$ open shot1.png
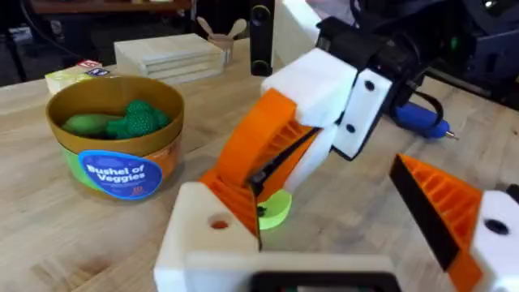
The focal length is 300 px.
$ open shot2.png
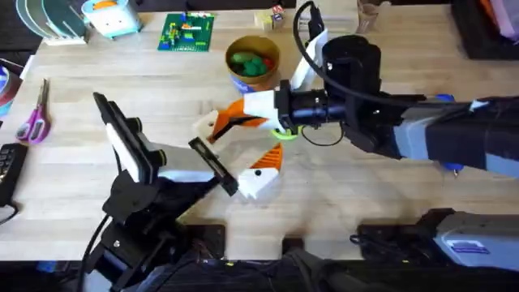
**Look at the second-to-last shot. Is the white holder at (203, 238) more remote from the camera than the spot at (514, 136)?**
no

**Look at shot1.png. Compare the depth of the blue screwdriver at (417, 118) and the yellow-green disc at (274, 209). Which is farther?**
blue screwdriver

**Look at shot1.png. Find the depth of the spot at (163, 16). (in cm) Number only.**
310.6

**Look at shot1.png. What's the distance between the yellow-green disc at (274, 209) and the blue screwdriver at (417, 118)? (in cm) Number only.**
38.9

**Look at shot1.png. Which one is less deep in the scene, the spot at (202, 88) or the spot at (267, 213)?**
spot at (267, 213)

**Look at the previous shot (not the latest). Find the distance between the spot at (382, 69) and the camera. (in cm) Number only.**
18.2

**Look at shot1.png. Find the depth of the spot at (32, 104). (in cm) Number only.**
46.7

